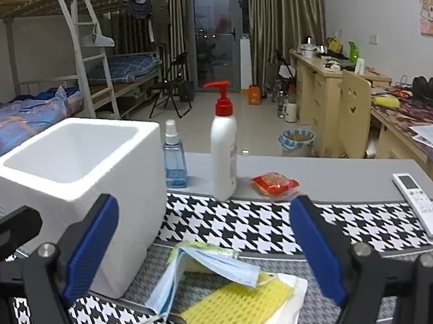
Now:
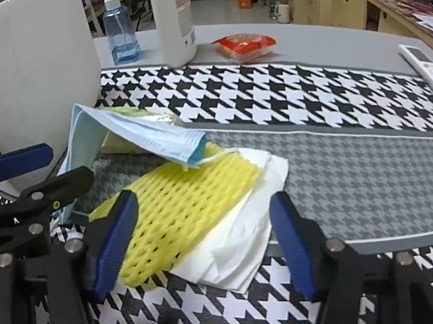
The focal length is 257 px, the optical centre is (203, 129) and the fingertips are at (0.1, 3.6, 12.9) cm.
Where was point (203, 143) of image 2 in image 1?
[259, 274]
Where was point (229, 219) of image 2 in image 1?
[275, 316]
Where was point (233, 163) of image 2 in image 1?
[277, 284]
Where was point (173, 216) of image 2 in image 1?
[244, 316]
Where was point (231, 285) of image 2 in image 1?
out of view
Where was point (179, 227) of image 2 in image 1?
[249, 322]
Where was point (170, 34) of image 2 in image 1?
[222, 177]
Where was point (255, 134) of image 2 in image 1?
[285, 261]
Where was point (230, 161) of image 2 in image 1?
[275, 283]
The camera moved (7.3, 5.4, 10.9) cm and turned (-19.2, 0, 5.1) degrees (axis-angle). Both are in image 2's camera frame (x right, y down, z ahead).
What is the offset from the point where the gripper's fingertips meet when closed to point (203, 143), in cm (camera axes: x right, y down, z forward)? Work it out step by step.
Same point in image 1: (259, 274)
Lens distortion: too large to triangulate
Depth by eye ≈ 18.0 cm
Right of the camera = (x − centre x) × depth ÷ focal length = (203 − 203) × 18.0 ÷ 257 = 0.0 cm
Down from the camera = (y − centre y) × depth ÷ focal length = (143 − 129) × 18.0 ÷ 257 = 1.0 cm
Offset = (right, down, depth) − fingertips = (0.0, 1.0, 18.0) − (0.1, 3.6, 12.9) = (-0.1, -2.6, 5.1) cm
Between the fingers? no
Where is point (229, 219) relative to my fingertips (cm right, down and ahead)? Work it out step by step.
Same point in image 1: (275, 316)
Lens distortion: too large to triangulate
Depth by eye ≈ 14.9 cm
Right of the camera ≈ 1.6 cm
Down from the camera ≈ 5.5 cm
Offset = (right, down, depth) − fingertips = (1.6, 5.5, 14.9) − (0.1, 3.6, 12.9) = (1.5, 1.9, 2.0) cm
Between the fingers? no
